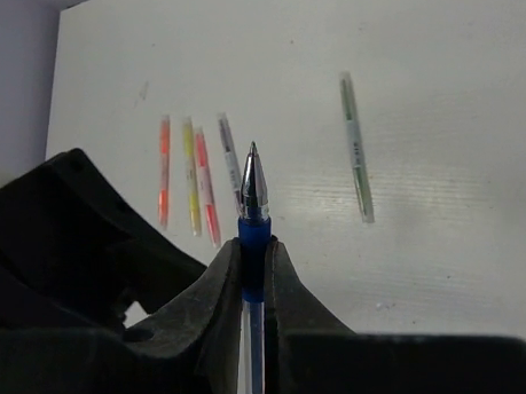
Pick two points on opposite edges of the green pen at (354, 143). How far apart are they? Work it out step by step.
True span: about 15.5 cm
Opposite edges: (343, 72), (368, 222)
Span in pixels = sqrt((368 - 343)^2 + (222 - 72)^2) = 152 px
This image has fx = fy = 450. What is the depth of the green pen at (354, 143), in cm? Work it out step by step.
Depth = focal length * true span / span in pixels = 450 * 15.5 / 152 = 45.9 cm
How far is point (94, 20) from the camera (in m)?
0.727
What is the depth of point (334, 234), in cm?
44.9
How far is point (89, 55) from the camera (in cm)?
72.3
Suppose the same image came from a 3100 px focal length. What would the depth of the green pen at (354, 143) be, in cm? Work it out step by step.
Depth = focal length * true span / span in pixels = 3100 * 15.5 / 152 = 316.1 cm
